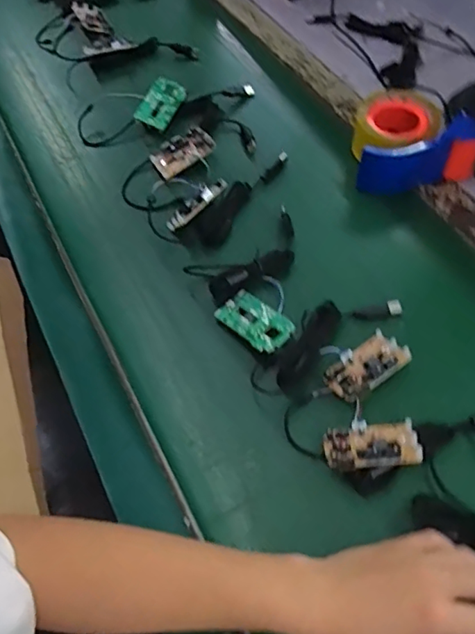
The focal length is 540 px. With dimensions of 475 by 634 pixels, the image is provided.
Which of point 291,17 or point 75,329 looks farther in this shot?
point 291,17

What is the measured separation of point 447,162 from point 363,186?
4.11 inches

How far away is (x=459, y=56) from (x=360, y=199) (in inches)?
12.40

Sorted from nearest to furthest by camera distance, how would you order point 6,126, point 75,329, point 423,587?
point 423,587 < point 75,329 < point 6,126

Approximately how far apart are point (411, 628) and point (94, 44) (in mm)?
891

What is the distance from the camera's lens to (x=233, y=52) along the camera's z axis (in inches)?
33.59

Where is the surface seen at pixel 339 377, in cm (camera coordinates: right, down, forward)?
(9.9, 5.9, 52.6)

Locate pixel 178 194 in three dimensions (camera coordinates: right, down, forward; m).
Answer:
(-0.073, -0.151, 0.672)

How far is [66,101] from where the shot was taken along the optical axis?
0.839 metres

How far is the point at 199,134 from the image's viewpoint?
715 mm

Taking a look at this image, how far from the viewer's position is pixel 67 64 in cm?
86.0

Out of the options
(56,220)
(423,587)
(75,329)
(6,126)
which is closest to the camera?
(423,587)

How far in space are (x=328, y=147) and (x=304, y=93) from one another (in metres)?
0.106

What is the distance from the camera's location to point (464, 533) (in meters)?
0.434

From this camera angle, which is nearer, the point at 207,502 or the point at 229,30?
the point at 207,502

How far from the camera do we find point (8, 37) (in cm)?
94.6

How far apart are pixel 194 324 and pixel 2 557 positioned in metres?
0.307

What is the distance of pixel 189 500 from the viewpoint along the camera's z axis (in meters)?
0.478

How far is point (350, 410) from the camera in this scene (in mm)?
510

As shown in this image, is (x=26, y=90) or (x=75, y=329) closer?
(x=75, y=329)

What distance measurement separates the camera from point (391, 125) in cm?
68.5

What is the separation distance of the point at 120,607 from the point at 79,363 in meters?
0.238

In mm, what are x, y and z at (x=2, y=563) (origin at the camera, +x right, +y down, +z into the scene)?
(-154, 161, 348)
